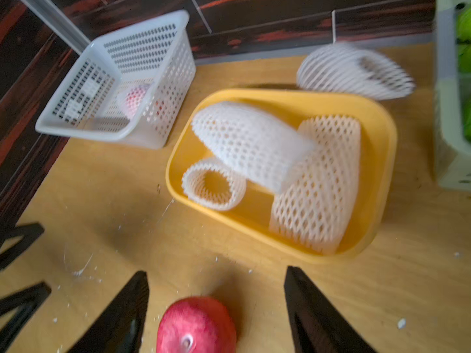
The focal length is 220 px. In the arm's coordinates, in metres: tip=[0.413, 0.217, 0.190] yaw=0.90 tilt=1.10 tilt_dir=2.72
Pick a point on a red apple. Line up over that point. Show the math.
Red apple: pixel (196, 327)
Going straight down, the gripper lands at: (287, 297)
Error right in the image ≈ -0.073 m
Error up in the image ≈ -0.024 m
Image right, in the arm's axes = (cos(yaw), sin(yaw)) = (cos(0.90), sin(0.90)) = (0.622, 0.783)
Image up, in the arm's axes = (-sin(yaw), cos(yaw)) = (-0.783, 0.622)
Move = error right * image right + error up * image up = -0.073 * (0.622, 0.783) + (-0.024) * (-0.783, 0.622) = (-0.027, -0.072) m
Target = tip + move = (0.413, 0.217) + (-0.027, -0.072) = (0.386, 0.145) m
Distance to move = sqrt((-0.027)^2 + (-0.072)^2) = 0.077 m
Lined up before the move (within 0.02 m)? 0.077 >= 0.02, so no
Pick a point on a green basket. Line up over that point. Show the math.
Green basket: pixel (459, 160)
Going straight down, the gripper lands at: (287, 297)
Error right in the image ≈ 0.154 m
Error up in the image ≈ 0.080 m
Image right, in the arm's axes = (cos(yaw), sin(yaw)) = (cos(0.90), sin(0.90)) = (0.622, 0.783)
Image up, in the arm's axes = (-sin(yaw), cos(yaw)) = (-0.783, 0.622)
Move = error right * image right + error up * image up = 0.154 * (0.622, 0.783) + 0.080 * (-0.783, 0.622) = (0.033, 0.170) m
Target = tip + move = (0.413, 0.217) + (0.033, 0.170) = (0.446, 0.387) m
Distance to move = sqrt(0.033^2 + 0.170^2) = 0.173 m
Lined up before the move (within 0.02 m)? 0.173 >= 0.02, so no
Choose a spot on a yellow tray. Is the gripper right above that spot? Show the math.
Yellow tray: pixel (294, 107)
Going straight down, the gripper lands at: (287, 297)
Error right in the image ≈ 0.051 m
Error up in the image ≈ 0.188 m
Image right, in the arm's axes = (cos(yaw), sin(yaw)) = (cos(0.90), sin(0.90)) = (0.622, 0.783)
Image up, in the arm's axes = (-sin(yaw), cos(yaw)) = (-0.783, 0.622)
Move = error right * image right + error up * image up = 0.051 * (0.622, 0.783) + 0.188 * (-0.783, 0.622) = (-0.115, 0.157) m
Target = tip + move = (0.413, 0.217) + (-0.115, 0.157) = (0.298, 0.374) m
Distance to move = sqrt((-0.115)^2 + 0.157^2) = 0.195 m
Lined up (within 0.02 m)? 0.195 >= 0.02, so no
